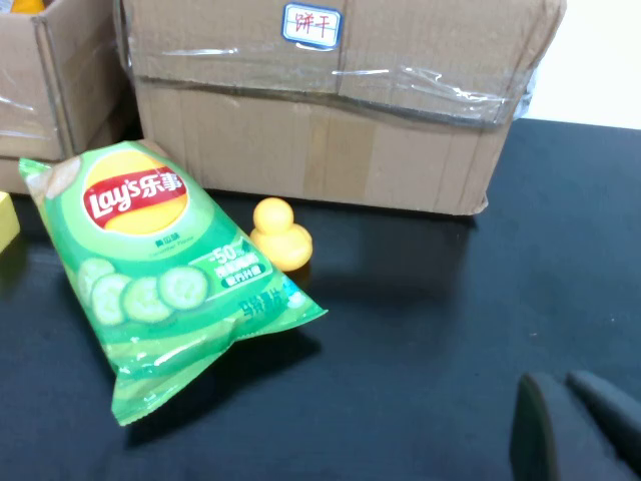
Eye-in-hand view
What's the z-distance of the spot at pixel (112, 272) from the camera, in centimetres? About 36.0 cm.
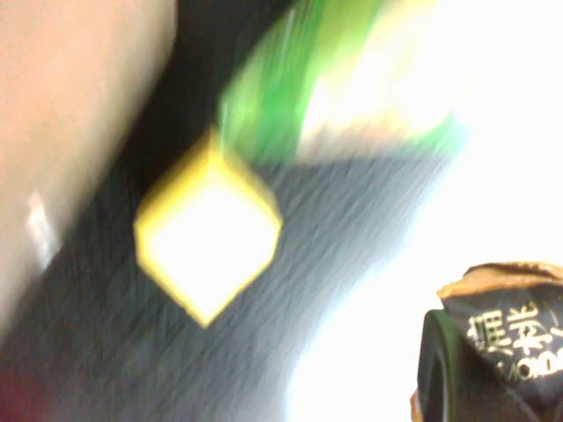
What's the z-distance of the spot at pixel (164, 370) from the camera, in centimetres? About 25.8 cm.
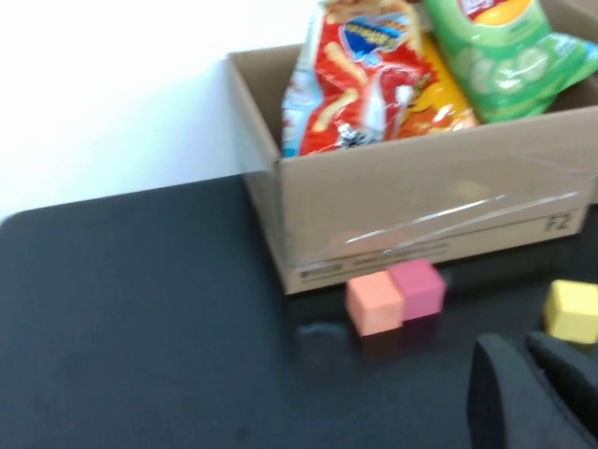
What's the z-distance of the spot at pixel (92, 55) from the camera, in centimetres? About 55.6 cm.
